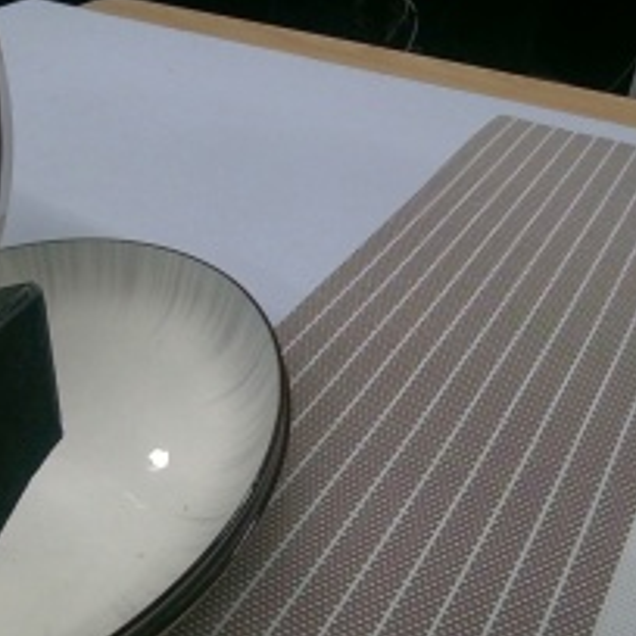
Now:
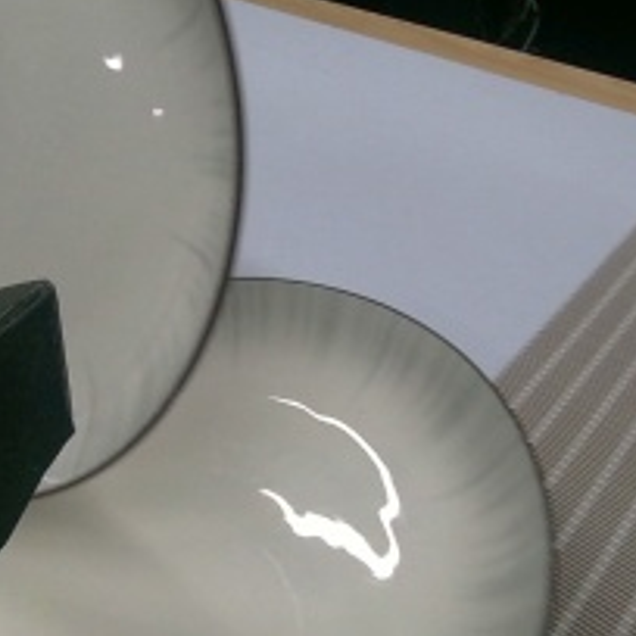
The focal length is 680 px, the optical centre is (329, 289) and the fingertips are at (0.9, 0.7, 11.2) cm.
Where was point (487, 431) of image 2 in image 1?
[250, 344]
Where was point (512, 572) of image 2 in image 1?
[250, 446]
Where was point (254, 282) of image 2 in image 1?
[68, 242]
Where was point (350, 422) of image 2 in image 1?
[150, 351]
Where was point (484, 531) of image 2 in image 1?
[238, 421]
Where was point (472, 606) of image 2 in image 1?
[222, 475]
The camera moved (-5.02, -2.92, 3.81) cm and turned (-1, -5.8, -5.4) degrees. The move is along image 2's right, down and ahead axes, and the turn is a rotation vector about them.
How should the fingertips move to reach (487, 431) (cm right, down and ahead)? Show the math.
Same point in image 1: (250, 344)
Lens distortion: small
With the camera's turn undone = (250, 344) rotated by (1, 5.8, 5.4) degrees = (315, 327)
Disparity in x = 315 - 487 = -172 px
Pixels from centre = 315 - 329 = -14 px
Depth = (focal length * move right - pixels from centre * move ahead) / disparity = (680 * (-5.02) - (-14) * 3.81) / (-172) = (-3413.6 - (-53.34)) / (-172) = -3360.26 / (-172) = 19.5 cm
Right of the camera = (x - centre x) * depth / focal length = (487 - 329) * 19.5 / 680 = 4.5 cm
Down from the camera = (y - centre y) * depth / focal length = (431 - 289) * 19.5 / 680 = 4.1 cm
From the fingertips = (right, down, depth) - fingertips = (4.5, 4.1, 19.5) - (0.9, 0.7, 11.2) = (3.6, 3.4, 8.3) cm
Between the fingers? no
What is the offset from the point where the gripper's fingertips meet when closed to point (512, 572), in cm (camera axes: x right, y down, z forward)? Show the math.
Same point in image 1: (250, 446)
Lens distortion: small
With the camera's turn undone = (250, 446) rotated by (1, 5.8, 5.4) degrees = (306, 428)
Disparity in x = 306 - 512 = -206 px
Pixels from centre = 306 - 329 = -23 px
Depth = (focal length * move right - pixels from centre * move ahead) / disparity = (680 * (-5.02) - (-23) * 3.81) / (-206) = (-3413.6 - (-87.63)) / (-206) = -3325.97 / (-206) = 16.1 cm
Right of the camera = (x - centre x) * depth / focal length = (512 - 329) * 16.1 / 680 = 4.3 cm
Down from the camera = (y - centre y) * depth / focal length = (572 - 289) * 16.1 / 680 = 6.7 cm
From the fingertips = (right, down, depth) - fingertips = (4.3, 6.7, 16.1) - (0.9, 0.7, 11.2) = (3.4, 6.0, 4.9) cm
Between the fingers? no
